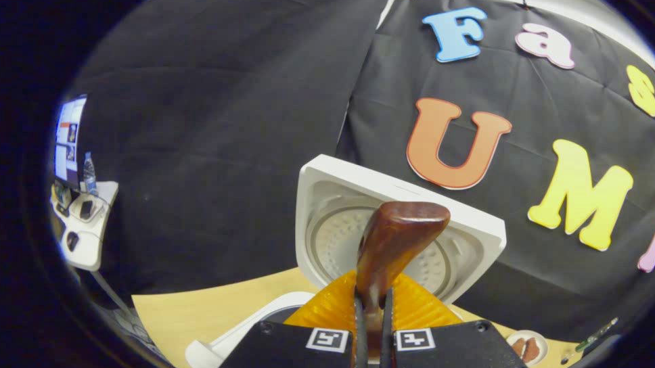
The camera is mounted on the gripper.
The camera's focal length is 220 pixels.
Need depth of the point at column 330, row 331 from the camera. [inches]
2.6

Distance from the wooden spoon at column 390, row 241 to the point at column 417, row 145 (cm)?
67.1

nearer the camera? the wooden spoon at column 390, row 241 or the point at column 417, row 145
wooden spoon at column 390, row 241

